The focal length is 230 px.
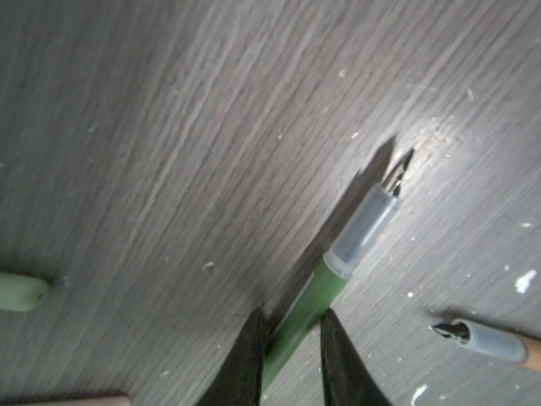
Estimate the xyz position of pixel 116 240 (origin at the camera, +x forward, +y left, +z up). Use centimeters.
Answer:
(8.7, 5.5, -1.2)

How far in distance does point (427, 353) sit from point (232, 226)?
10.9 cm

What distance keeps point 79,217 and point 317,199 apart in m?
0.082

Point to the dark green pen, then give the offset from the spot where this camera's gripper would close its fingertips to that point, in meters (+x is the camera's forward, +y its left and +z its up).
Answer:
(308, 302), offset (-0.011, -0.007, 0.013)

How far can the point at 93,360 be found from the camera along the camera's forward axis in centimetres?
11.0

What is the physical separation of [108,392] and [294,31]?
16.2 cm

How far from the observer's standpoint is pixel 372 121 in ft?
0.223

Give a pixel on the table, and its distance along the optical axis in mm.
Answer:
(204,140), 73 mm

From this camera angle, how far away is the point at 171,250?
0.088 meters

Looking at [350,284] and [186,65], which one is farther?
[350,284]

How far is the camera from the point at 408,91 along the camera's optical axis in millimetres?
64

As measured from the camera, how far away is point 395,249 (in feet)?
0.277

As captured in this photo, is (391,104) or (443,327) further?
(443,327)

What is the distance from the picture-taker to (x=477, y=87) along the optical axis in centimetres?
6.3

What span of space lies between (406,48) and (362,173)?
0.117 feet

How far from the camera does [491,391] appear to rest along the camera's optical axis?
0.376ft

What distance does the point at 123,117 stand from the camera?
7.1 centimetres

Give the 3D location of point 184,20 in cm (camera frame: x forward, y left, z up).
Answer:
(6.1, 2.3, 4.6)
